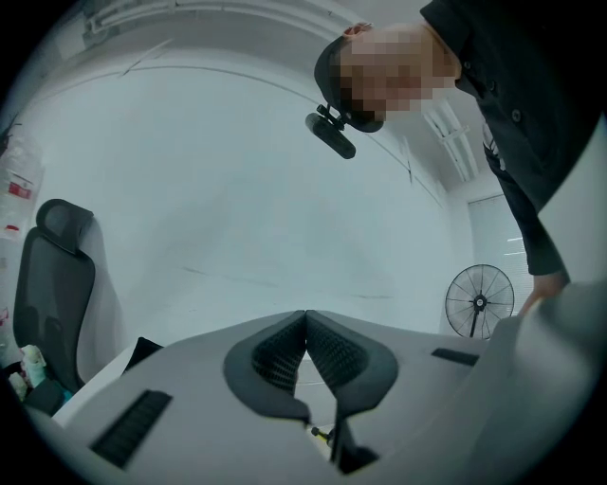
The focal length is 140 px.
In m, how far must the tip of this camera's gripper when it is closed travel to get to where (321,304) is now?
0.48

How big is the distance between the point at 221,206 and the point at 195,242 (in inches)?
5.77

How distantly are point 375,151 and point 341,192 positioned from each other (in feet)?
1.64

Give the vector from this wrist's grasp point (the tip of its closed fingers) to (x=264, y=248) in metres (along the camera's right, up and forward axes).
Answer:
(-0.146, 0.027, 0.368)

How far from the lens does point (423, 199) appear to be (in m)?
1.01

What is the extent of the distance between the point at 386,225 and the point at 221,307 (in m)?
0.86

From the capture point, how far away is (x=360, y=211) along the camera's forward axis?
26.33 inches

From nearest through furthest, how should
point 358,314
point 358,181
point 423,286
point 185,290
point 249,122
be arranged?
point 185,290 → point 249,122 → point 358,314 → point 358,181 → point 423,286

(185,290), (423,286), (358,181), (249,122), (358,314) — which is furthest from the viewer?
(423,286)

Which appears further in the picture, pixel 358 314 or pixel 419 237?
pixel 419 237

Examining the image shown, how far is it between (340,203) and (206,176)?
54.5 cm

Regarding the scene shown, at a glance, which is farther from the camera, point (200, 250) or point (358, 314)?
point (358, 314)

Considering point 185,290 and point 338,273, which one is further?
point 338,273

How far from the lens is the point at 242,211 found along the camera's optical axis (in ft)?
1.50

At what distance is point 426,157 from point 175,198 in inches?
90.94

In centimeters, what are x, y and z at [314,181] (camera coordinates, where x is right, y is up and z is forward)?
(4.2, 25.5, 58.2)

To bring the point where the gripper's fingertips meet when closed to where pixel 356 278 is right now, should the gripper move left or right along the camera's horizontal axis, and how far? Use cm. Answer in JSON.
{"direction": "right", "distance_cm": 22.5}

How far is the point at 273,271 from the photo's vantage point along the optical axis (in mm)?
482

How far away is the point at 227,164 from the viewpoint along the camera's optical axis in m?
0.45

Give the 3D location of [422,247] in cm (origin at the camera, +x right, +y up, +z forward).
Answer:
(88.9, -5.1, 90.2)

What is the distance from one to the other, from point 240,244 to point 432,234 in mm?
1439

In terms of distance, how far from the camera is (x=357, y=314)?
0.60m

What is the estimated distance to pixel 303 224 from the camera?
544 mm

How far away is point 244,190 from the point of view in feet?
1.53

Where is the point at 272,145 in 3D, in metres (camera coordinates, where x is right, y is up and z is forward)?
(-0.132, 0.397, 0.521)

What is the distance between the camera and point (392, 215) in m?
0.78

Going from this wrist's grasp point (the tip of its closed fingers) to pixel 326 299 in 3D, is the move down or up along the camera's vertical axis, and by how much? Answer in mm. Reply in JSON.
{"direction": "down", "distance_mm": 185}
